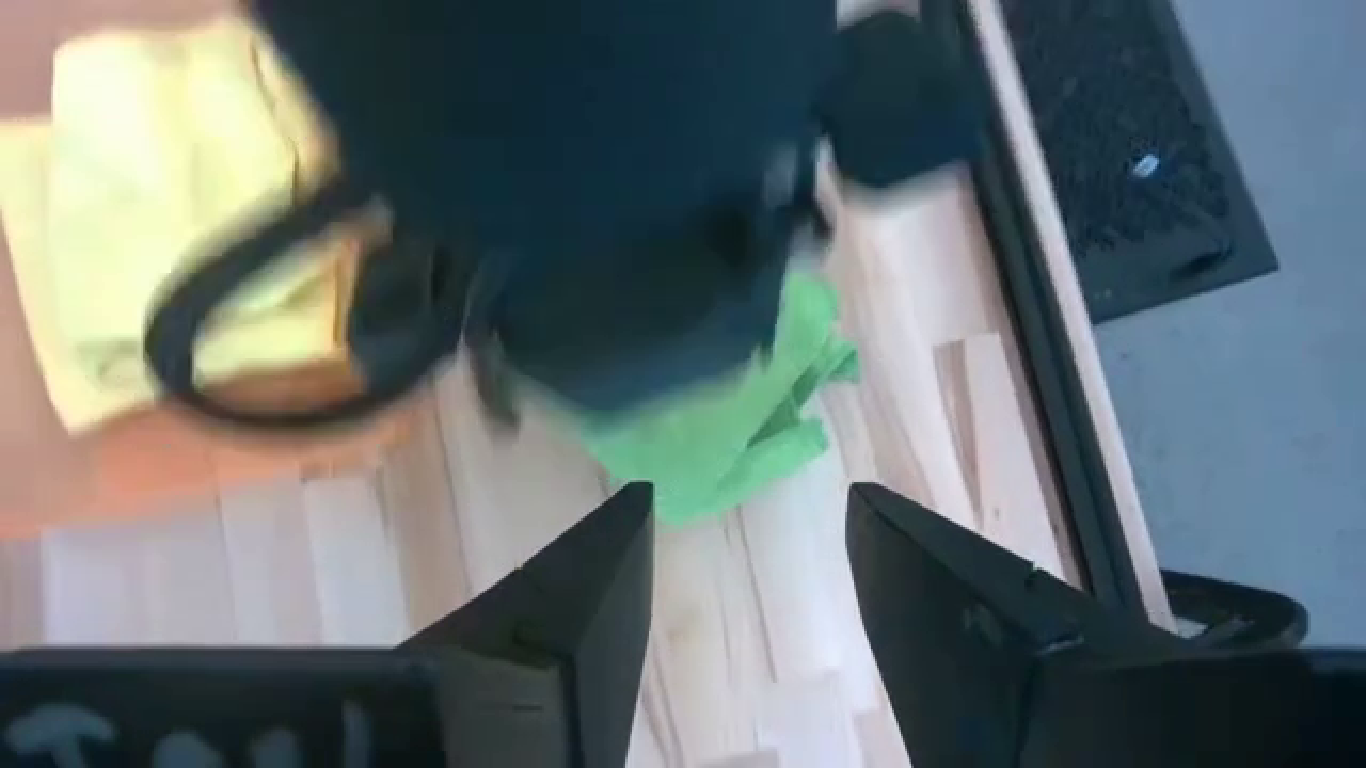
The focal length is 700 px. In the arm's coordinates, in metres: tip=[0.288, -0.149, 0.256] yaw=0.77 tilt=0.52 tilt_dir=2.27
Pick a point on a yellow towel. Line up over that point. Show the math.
Yellow towel: at (178, 152)
Going straight down, the gripper lands at: (688, 499)
Offset right in the picture ~ -0.259 m
Offset up in the picture ~ 0.174 m
Picture right, in the arm's axes = (cos(yaw), sin(yaw)) = (cos(0.77), sin(0.77)) = (0.718, 0.696)
Picture up, in the arm's axes = (-sin(yaw), cos(yaw)) = (-0.696, 0.718)
Move = offset right * picture right + offset up * picture up = -0.259 * (0.718, 0.696) + 0.174 * (-0.696, 0.718) = (-0.307, -0.055) m
Target = tip + move = (0.288, -0.149) + (-0.307, -0.055) = (-0.019, -0.204) m
Distance to move = sqrt((-0.307)**2 + (-0.055)**2) = 0.312 m
Lined up to begin with (within 0.02 m)? 0.312 >= 0.02, so no
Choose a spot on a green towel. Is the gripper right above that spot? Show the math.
Green towel: at (718, 440)
Going straight down, the gripper lands at: (688, 499)
Offset right in the picture ~ 0.014 m
Offset up in the picture ~ 0.028 m
Picture right, in the arm's axes = (cos(yaw), sin(yaw)) = (cos(0.77), sin(0.77)) = (0.718, 0.696)
Picture up, in the arm's axes = (-sin(yaw), cos(yaw)) = (-0.696, 0.718)
Move = offset right * picture right + offset up * picture up = 0.014 * (0.718, 0.696) + 0.028 * (-0.696, 0.718) = (-0.009, 0.030) m
Target = tip + move = (0.288, -0.149) + (-0.009, 0.030) = (0.279, -0.119) m
Distance to move = sqrt((-0.009)**2 + 0.030**2) = 0.031 m
Lined up (within 0.02 m)? 0.031 >= 0.02, so no
